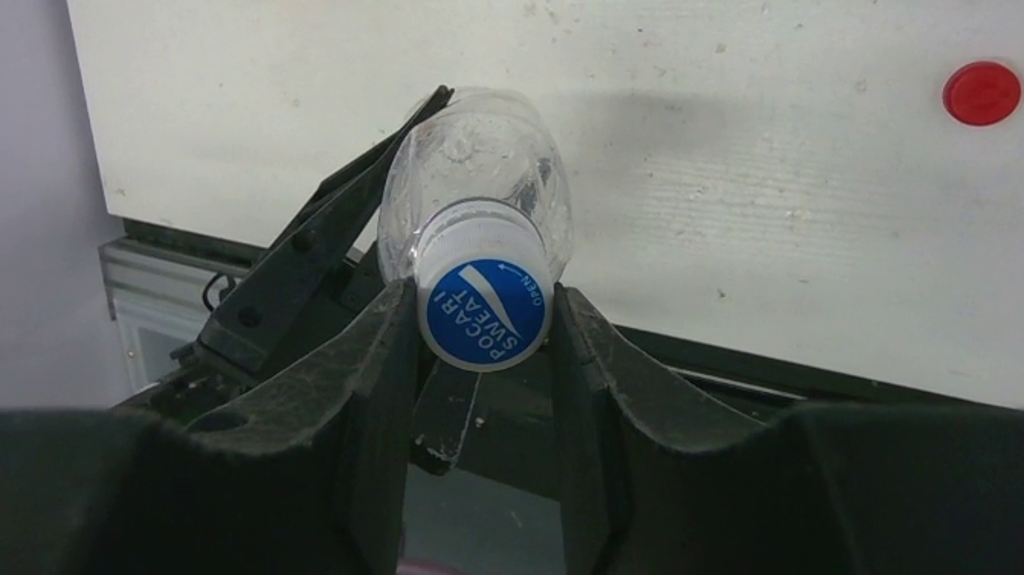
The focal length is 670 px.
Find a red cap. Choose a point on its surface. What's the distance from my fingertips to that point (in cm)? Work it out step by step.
Where the fingertips would meet: pixel (482, 289), depth ≈ 14.9 cm
Red cap: pixel (983, 87), depth ≈ 33.1 cm
Ahead = object depth - fingertip depth = 33.1 - 14.9 = 18.2 cm
Right of the fingertips ≈ 24.9 cm
Down from the fingertips ≈ -7.9 cm
Total distance = √(ahead² + right² + down²) = √(18.2² + 24.9² + (-7.9)²) = 31.8 cm
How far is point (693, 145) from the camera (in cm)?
41.3
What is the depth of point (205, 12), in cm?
56.7
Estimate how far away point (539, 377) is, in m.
0.513
